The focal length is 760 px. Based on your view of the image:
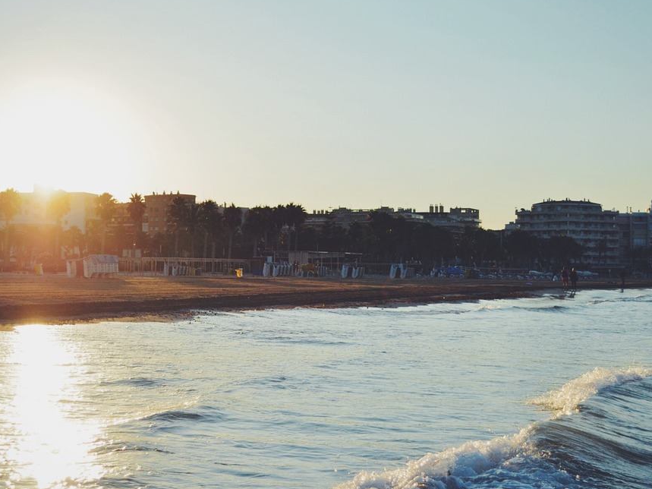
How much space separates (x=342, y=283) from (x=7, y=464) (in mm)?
53509

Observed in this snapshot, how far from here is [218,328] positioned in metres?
20.0

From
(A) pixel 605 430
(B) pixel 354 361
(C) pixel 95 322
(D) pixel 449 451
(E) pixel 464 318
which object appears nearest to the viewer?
(D) pixel 449 451

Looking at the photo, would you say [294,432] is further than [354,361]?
No

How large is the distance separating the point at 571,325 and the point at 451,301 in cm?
1677

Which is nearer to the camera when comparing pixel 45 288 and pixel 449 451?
pixel 449 451

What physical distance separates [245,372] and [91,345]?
175 inches

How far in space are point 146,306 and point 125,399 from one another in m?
16.7

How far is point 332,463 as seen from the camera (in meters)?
6.29

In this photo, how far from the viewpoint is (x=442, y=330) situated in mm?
22428

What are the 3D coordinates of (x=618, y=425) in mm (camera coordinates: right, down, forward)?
(3494, 2168, 9165)

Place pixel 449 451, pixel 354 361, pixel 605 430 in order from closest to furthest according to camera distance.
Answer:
pixel 449 451 → pixel 605 430 → pixel 354 361

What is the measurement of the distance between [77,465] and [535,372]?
31.3 feet

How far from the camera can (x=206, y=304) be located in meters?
28.3

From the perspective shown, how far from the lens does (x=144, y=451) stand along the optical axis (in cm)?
640

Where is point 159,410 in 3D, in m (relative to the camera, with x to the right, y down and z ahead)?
(-1.81, 1.80, 8.24)

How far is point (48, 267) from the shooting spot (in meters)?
63.0

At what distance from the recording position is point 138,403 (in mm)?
8606

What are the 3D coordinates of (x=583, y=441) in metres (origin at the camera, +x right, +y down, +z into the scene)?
(2.63, 2.02, 7.84)

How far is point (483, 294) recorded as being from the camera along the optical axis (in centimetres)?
5429

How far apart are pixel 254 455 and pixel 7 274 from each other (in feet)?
174

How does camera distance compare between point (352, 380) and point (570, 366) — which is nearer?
point (352, 380)

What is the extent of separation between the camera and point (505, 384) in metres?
11.7
